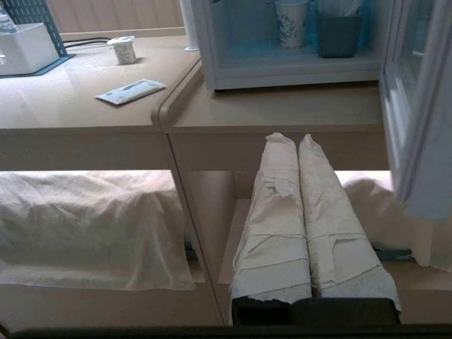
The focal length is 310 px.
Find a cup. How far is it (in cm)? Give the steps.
Location: (294, 31)
Opposite edges: (278, 24), (305, 24)
Apparent size = 305 − 278 = 27 px
True size ≈ 5.7 cm
Depth = focal length × true size / apparent size = 310 × 5.7 / 27 = 65.4 cm
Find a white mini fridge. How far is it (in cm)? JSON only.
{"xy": [434, 50], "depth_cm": 22.0}
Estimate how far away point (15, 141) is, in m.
0.575
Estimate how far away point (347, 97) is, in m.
0.583
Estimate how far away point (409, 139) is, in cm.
27.1
